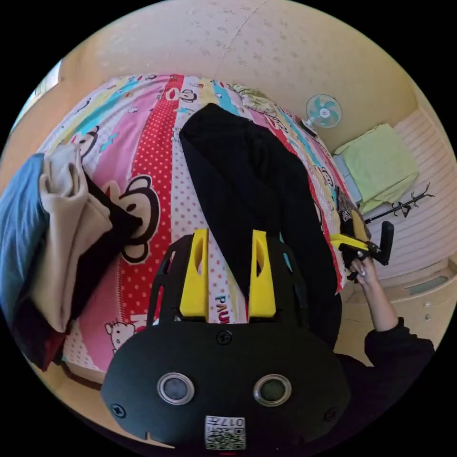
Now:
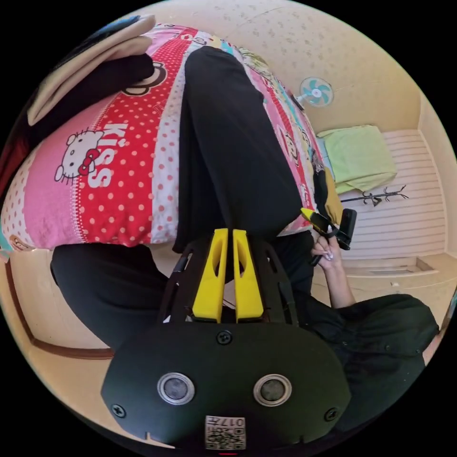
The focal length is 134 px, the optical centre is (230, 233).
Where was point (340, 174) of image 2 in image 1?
[367, 191]
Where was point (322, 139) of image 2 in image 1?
[341, 155]
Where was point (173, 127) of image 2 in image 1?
hidden
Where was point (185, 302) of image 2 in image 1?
on the gripper
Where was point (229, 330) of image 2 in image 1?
on the gripper
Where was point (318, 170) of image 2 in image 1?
[347, 217]
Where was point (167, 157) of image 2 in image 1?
hidden
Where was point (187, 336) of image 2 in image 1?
on the gripper
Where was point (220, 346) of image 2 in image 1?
on the gripper
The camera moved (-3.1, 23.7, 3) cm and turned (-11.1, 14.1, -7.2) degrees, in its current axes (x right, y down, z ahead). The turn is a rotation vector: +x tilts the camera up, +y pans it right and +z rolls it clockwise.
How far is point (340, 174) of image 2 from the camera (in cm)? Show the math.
In image 1: (367, 191)
Lens distortion: too large to triangulate
Estimated depth ≈ 136.0 cm
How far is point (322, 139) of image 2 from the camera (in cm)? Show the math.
In image 1: (341, 155)
Lens distortion: too large to triangulate
Estimated depth ≈ 137.7 cm
